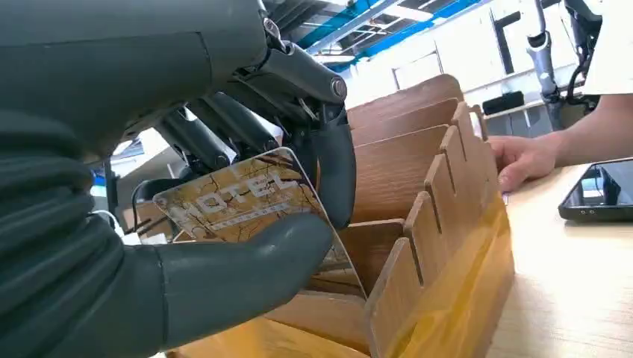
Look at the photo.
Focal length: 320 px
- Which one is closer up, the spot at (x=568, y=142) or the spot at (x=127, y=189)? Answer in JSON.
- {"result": "spot at (x=568, y=142)"}
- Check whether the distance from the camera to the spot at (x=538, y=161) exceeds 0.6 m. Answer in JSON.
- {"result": false}
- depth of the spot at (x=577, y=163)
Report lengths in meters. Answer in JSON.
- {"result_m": 0.41}
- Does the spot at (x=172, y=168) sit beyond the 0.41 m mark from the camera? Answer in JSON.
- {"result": true}
